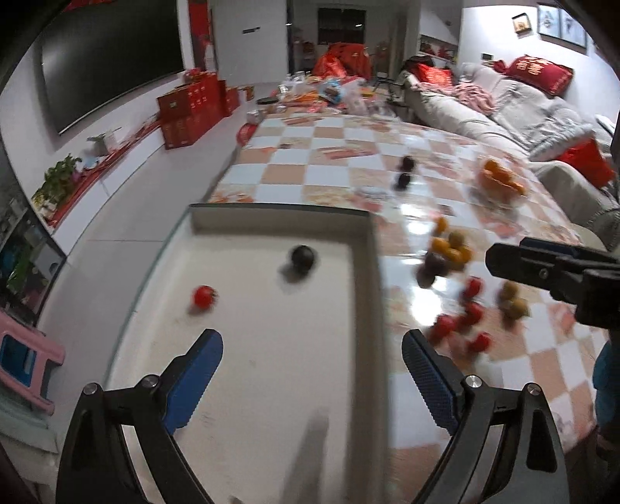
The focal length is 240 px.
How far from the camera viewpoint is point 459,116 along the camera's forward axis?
1.190 metres

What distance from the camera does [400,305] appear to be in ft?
0.692

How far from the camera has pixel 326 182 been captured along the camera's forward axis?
335 millimetres

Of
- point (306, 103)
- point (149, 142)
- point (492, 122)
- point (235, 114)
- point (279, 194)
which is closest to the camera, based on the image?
point (279, 194)

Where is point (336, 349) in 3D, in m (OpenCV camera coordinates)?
(0.019, 0.067, 0.180)

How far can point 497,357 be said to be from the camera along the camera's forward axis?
170 millimetres

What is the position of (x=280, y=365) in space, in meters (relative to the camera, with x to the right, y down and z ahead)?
(-0.025, 0.077, 0.170)

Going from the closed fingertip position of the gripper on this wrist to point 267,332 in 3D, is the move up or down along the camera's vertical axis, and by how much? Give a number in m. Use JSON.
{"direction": "down", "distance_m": 0.020}

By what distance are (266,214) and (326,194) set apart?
102 millimetres

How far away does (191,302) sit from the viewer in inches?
8.02

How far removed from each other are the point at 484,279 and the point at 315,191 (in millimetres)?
249

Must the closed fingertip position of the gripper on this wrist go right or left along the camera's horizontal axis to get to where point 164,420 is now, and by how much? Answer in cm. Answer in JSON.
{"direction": "left", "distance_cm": 4.7}

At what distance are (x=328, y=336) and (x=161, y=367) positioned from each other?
0.147m

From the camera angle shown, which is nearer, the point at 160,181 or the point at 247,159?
the point at 247,159

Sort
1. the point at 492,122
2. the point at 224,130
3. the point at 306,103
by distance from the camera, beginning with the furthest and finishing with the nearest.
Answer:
the point at 224,130, the point at 492,122, the point at 306,103

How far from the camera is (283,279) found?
0.223 m

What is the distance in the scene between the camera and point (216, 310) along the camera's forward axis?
0.200 meters

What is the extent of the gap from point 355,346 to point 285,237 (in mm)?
138

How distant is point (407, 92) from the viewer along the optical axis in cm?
205.3

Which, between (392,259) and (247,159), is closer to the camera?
(392,259)

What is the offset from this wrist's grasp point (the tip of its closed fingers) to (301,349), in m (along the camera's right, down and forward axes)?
(-0.009, 0.032, 0.049)

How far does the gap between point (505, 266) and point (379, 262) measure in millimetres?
109

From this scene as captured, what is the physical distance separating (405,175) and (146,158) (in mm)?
2172

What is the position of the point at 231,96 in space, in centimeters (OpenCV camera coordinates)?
(-98.1, -204.6, 225.9)

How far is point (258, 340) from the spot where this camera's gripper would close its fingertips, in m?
0.073

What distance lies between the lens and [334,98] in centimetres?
94.4

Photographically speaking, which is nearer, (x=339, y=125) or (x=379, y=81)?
(x=339, y=125)
